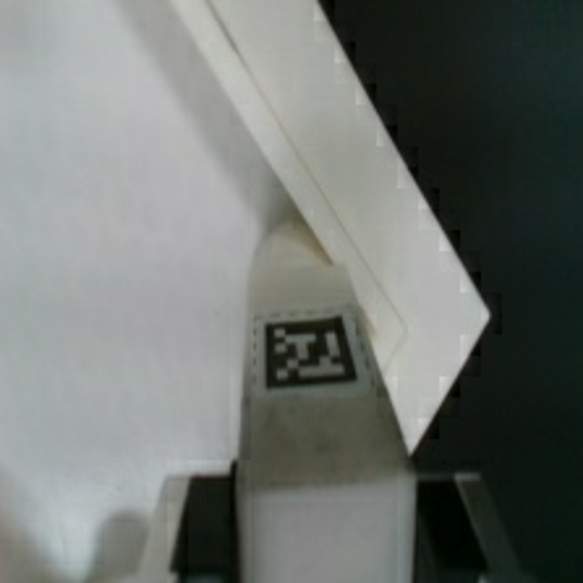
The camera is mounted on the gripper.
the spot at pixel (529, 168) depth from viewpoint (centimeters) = 16.0
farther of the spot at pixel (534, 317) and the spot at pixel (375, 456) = spot at pixel (534, 317)
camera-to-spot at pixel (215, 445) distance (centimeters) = 17.0
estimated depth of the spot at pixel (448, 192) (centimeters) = 15.9
